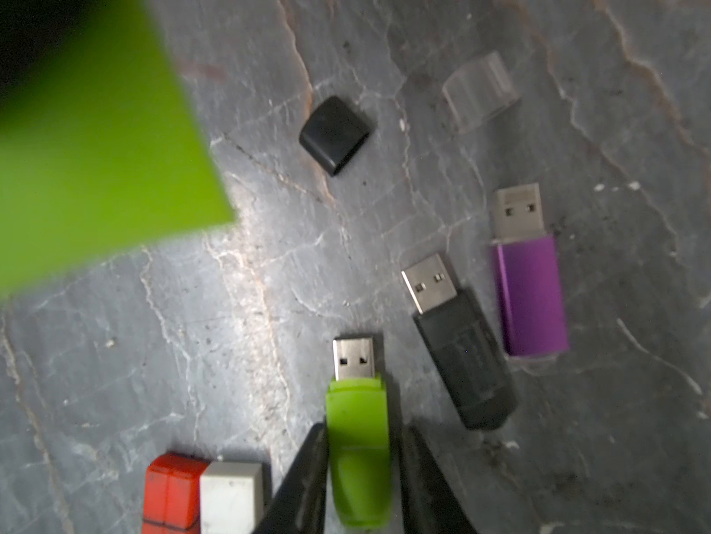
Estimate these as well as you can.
Point to the purple drive. -> <530, 290>
Where in the image can you see a green usb drive? -> <357, 440>
Point <250, 38> closer than 7 cm to the lens? -> No.
How far is the black cap from me, looking through this camera? Report lengths in centimetres. -> 8.6
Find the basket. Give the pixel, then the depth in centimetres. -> No basket in this image.
Find the distance between the black drive and the camera. Report lengths in centimetres. -> 8.5
how far is point <176, 250> from point <114, 409> in real life
Report lengths in centimetres. -> 5.6
